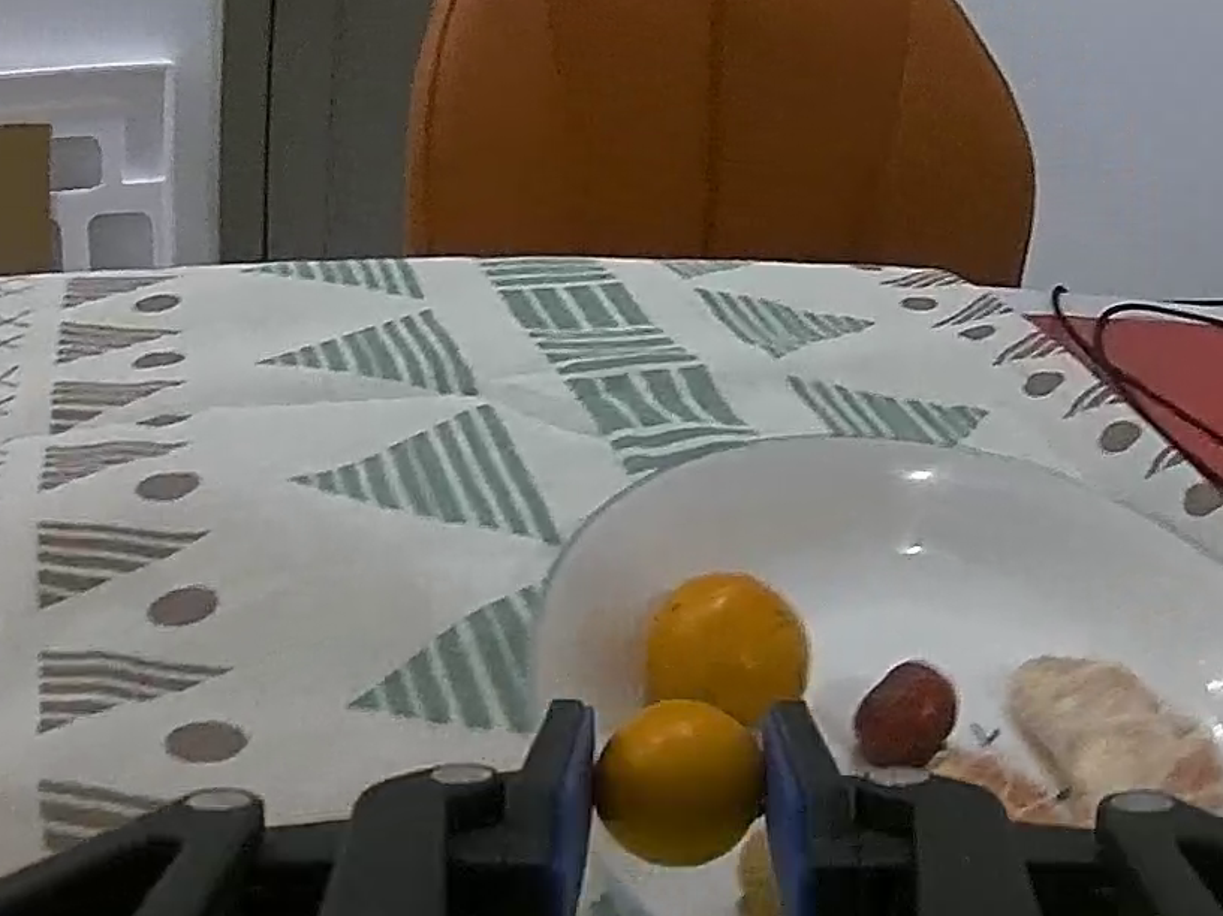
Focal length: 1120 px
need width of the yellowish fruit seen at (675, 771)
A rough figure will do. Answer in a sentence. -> I'd say 0.02 metres.
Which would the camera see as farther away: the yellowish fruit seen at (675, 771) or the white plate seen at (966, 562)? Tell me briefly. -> The white plate, I'd say.
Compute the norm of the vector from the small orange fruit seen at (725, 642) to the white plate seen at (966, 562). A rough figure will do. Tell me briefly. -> 0.10 metres
